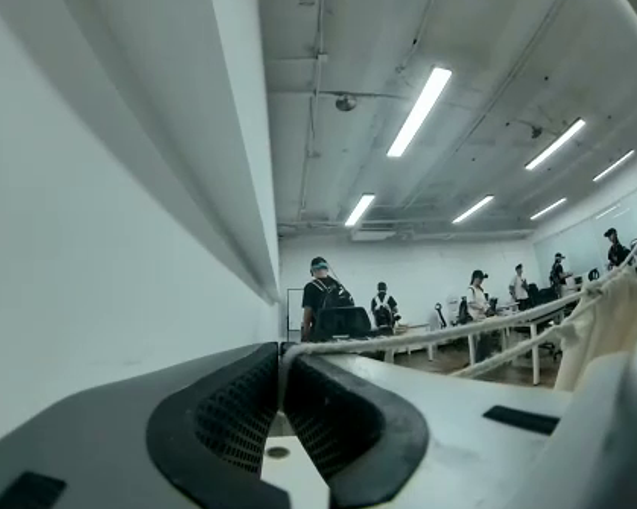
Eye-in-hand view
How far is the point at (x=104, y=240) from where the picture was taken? 0.23 meters
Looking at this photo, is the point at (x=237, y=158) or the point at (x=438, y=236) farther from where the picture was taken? the point at (x=438, y=236)
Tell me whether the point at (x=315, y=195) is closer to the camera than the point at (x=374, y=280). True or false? true
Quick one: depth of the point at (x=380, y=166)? 3.37 meters
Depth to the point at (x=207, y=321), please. 0.67 meters
